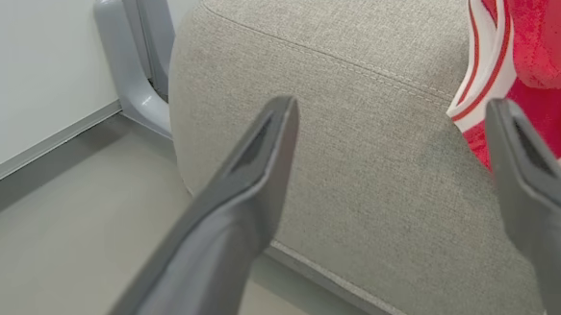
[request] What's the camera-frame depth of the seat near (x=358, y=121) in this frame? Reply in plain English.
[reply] The camera is separated from the seat near (x=358, y=121) by 34.0 cm.
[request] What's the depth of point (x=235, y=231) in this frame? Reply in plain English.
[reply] The camera is separated from point (x=235, y=231) by 8.0 cm.
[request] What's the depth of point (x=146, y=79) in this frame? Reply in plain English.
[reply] The camera is separated from point (x=146, y=79) by 75.0 cm.
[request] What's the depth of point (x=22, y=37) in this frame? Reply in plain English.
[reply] The camera is separated from point (x=22, y=37) by 58.7 cm.
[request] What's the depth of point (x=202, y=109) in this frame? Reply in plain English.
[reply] The camera is separated from point (x=202, y=109) by 43.9 cm.
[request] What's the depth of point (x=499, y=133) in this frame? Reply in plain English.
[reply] The camera is separated from point (x=499, y=133) by 8.8 cm.
